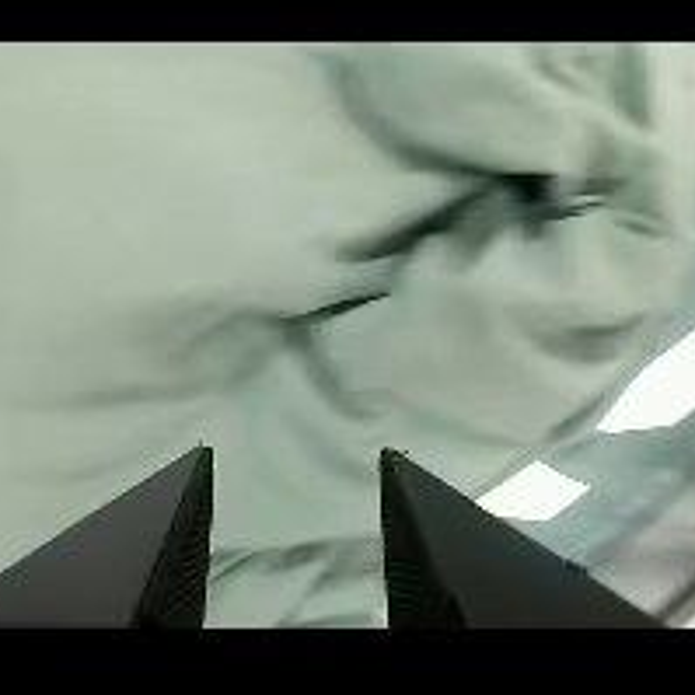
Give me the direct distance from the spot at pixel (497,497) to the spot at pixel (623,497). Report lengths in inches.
3.5 inches

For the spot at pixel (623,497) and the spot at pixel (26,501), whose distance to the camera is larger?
the spot at pixel (623,497)

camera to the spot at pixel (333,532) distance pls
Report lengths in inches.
16.9 inches

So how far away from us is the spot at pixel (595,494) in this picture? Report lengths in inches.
19.8 inches

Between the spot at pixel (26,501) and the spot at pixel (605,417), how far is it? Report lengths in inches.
12.8 inches

